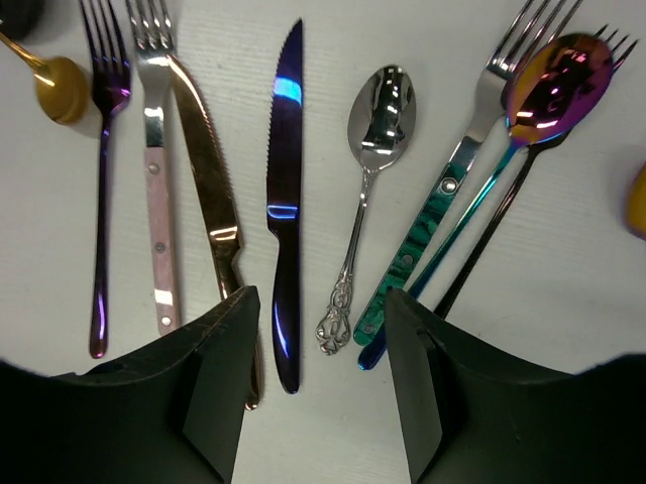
Q: Looking at the front of a transparency of this image, is the dark blue knife at pixel (286, 130) on the right or left of the silver spoon at pixel (385, 108)?
[1] left
[2] right
A: [1] left
Q: Which direction, left or right, must x grow across the image so that the silver spoon at pixel (385, 108) gets a smaller x than the dark blue knife at pixel (286, 130)?
[1] left
[2] right
A: [1] left
